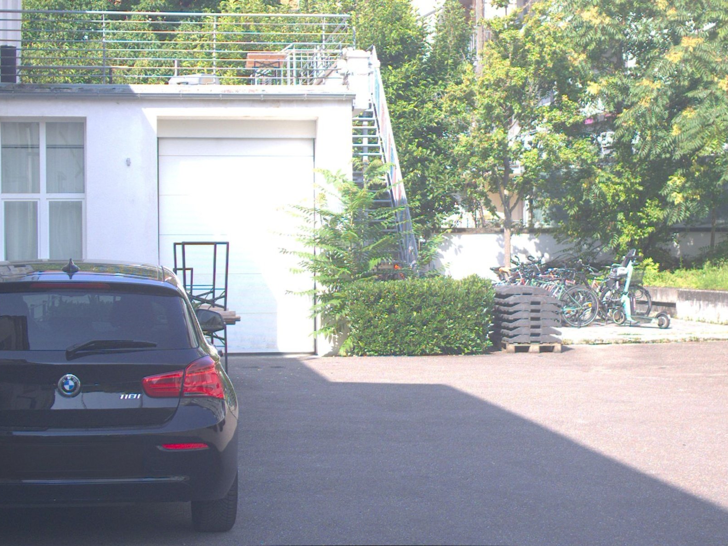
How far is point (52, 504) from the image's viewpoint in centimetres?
743

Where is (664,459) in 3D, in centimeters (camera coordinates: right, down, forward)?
(221, 136, 1145)

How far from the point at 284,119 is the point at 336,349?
11.9 feet

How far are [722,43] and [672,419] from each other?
18580mm

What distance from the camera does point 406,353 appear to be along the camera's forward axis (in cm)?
2204

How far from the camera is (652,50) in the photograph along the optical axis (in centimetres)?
3259

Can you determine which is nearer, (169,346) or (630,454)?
(169,346)

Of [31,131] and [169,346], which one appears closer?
[169,346]

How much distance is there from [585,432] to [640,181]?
61.2ft

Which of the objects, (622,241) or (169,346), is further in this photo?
(622,241)

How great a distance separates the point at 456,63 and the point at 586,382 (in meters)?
19.5

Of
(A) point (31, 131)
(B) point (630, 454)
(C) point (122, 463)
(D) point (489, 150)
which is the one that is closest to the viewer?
(C) point (122, 463)

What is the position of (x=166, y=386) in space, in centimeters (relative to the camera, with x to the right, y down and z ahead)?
(-96, 55, 764)

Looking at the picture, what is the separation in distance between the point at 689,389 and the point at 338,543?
949 cm

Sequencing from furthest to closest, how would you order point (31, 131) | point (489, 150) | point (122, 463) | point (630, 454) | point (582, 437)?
point (489, 150) > point (31, 131) > point (582, 437) > point (630, 454) > point (122, 463)

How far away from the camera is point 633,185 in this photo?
3176 centimetres

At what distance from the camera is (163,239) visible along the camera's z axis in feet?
77.0

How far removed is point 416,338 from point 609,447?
10081 millimetres

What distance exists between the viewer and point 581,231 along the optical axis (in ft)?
109

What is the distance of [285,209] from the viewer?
24.4 meters

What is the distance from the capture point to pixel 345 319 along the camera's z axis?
2382 cm

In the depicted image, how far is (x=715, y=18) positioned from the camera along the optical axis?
1245 inches

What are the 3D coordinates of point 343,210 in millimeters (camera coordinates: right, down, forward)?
(-314, -937, 23731)
